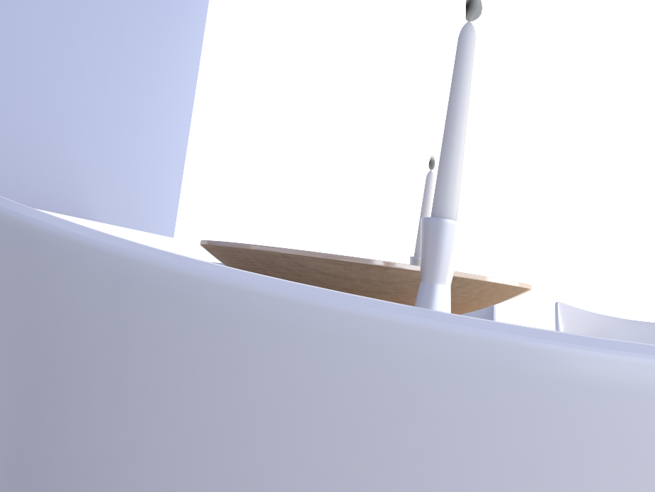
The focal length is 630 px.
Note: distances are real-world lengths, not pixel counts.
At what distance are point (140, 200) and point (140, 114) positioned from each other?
422 mm

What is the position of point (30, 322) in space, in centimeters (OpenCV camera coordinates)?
(-9, 2, 20)

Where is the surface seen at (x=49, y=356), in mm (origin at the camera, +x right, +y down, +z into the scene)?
(-87, 34, 197)

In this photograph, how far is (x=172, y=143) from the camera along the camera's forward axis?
345 centimetres

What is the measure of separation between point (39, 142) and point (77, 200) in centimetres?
36

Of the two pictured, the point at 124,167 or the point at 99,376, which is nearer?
the point at 99,376

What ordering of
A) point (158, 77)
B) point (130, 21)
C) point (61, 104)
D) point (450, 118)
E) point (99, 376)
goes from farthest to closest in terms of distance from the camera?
point (158, 77) > point (130, 21) > point (61, 104) > point (450, 118) > point (99, 376)

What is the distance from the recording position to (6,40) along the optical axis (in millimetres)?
2008

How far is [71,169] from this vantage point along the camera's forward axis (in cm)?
248

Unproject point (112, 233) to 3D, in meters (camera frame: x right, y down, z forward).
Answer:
(-0.64, -0.04, 1.90)

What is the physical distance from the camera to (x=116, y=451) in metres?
0.18

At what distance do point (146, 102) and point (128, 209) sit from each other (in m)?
0.53

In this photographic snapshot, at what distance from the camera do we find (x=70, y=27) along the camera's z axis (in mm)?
2347

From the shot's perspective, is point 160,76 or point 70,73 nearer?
point 70,73

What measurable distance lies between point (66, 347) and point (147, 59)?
307cm

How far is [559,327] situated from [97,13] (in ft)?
6.89

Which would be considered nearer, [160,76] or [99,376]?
[99,376]

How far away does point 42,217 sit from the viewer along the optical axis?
201mm

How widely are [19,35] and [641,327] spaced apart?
6.85 feet

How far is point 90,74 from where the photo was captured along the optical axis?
2.53 meters

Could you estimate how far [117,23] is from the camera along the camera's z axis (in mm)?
2690

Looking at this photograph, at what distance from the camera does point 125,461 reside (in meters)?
0.18

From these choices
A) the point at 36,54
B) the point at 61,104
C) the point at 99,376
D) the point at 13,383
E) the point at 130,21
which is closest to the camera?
the point at 99,376
